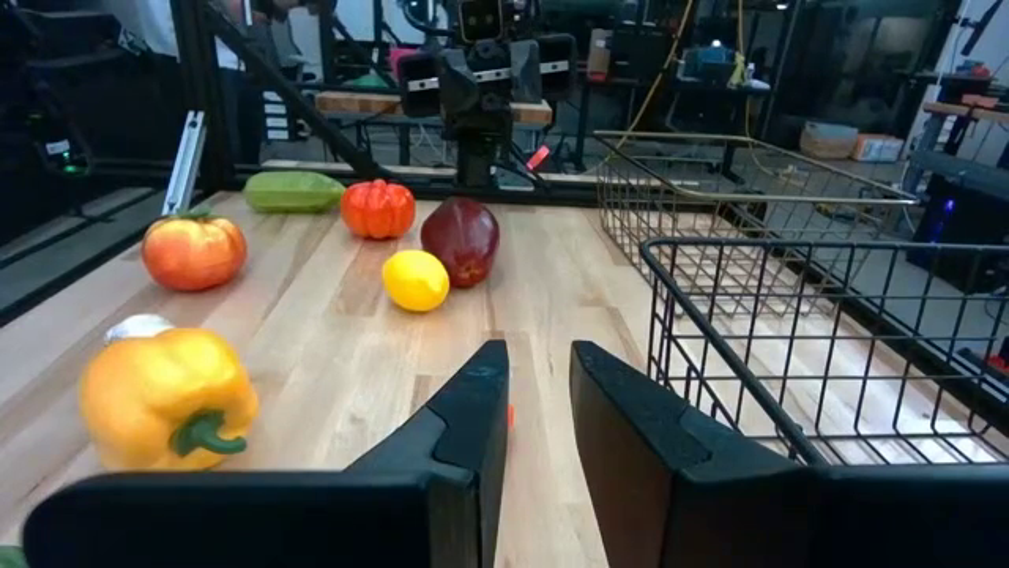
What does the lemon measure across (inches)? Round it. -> About 2 in.
